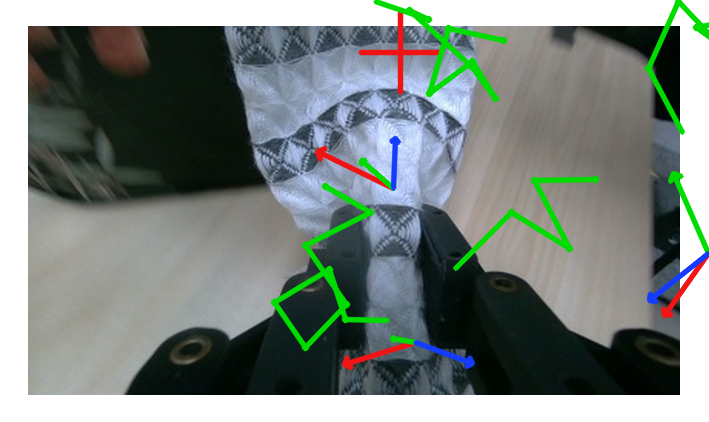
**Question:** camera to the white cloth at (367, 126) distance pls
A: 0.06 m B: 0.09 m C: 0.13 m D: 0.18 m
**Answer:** B

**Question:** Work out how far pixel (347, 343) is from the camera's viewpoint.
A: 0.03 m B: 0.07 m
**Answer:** B

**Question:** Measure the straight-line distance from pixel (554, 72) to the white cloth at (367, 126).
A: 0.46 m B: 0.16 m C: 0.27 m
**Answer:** C

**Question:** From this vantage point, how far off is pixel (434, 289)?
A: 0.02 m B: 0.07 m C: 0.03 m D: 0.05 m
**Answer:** B

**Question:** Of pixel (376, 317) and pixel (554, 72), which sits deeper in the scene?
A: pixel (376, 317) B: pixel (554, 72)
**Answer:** B

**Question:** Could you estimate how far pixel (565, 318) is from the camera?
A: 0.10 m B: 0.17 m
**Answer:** B

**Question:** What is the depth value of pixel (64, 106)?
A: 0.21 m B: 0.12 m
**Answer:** B

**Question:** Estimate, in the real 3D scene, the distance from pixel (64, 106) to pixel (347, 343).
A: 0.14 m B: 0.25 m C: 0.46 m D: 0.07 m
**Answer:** A

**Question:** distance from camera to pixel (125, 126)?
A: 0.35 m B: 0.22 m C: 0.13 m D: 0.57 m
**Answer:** C

